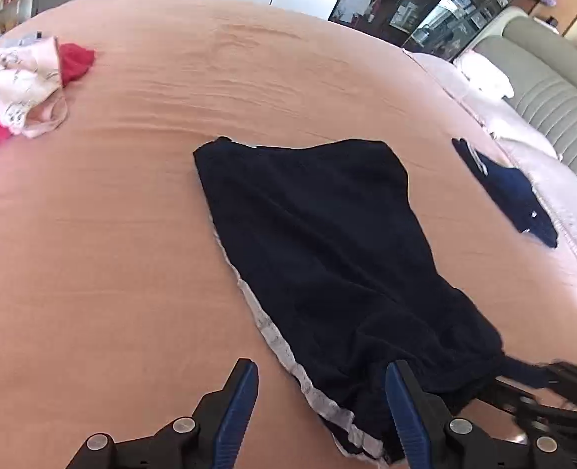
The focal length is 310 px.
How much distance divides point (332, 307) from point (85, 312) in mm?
158

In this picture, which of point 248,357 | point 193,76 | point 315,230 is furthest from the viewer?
point 193,76

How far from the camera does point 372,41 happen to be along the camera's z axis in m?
0.954

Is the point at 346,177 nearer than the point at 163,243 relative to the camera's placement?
No

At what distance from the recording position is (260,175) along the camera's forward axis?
0.250 metres

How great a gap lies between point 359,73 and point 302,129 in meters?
0.358

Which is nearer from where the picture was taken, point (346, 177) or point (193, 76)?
point (346, 177)

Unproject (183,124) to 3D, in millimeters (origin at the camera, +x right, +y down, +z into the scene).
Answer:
(-107, -114, 288)

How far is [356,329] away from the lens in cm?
18.3

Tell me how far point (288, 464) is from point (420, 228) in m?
0.236

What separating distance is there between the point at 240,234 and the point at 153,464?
172mm

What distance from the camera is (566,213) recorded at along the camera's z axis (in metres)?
0.510

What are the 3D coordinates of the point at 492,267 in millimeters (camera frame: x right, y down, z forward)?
(240, 31, 304)

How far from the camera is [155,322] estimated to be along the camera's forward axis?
0.163 meters

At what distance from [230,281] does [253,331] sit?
1.44 inches

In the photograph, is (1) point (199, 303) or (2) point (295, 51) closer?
(1) point (199, 303)

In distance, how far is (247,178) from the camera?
245mm

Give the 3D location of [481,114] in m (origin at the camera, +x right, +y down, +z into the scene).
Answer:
(0.560, -0.392, 0.743)

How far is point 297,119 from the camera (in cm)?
35.7

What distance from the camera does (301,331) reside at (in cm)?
18.0

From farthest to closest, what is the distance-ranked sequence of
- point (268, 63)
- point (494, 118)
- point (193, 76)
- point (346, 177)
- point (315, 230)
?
point (494, 118), point (268, 63), point (193, 76), point (346, 177), point (315, 230)

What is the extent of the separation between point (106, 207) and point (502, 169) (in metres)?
0.679

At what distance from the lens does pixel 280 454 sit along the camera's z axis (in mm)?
135
